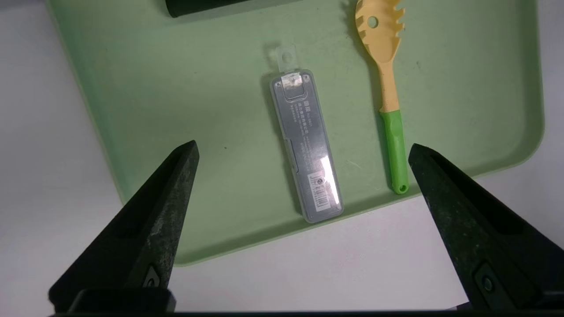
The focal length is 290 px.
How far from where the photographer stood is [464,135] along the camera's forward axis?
0.266 m

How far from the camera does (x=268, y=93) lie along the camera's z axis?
234mm

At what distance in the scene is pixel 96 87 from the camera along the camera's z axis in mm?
217

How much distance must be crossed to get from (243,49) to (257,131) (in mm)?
67

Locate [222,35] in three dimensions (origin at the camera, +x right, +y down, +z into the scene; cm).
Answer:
(-4.6, -9.8, 22.3)

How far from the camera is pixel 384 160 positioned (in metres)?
0.257

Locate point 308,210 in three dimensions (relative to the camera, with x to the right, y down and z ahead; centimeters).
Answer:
(2.3, 4.2, 23.9)

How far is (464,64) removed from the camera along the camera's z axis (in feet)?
0.833

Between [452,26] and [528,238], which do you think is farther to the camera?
[452,26]

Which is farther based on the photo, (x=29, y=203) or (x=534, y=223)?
(x=534, y=223)

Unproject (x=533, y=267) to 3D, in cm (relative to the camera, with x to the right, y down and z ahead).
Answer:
(5.9, 2.5, 6.6)

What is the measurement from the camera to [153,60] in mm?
219

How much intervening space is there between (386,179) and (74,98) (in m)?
0.268

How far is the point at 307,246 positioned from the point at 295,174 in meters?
0.076

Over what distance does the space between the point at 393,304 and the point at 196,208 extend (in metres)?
0.220

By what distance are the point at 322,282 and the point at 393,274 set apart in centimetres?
7.3

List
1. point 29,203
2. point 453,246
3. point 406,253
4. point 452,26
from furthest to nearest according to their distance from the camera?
point 406,253 > point 452,26 > point 29,203 > point 453,246

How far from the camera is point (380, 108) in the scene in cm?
24.9

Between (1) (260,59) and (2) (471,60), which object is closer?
(1) (260,59)

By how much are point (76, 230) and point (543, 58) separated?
1.461ft

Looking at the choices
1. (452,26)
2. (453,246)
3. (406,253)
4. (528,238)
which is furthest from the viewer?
(406,253)

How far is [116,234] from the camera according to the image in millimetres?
73

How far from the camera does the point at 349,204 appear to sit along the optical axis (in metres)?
0.260
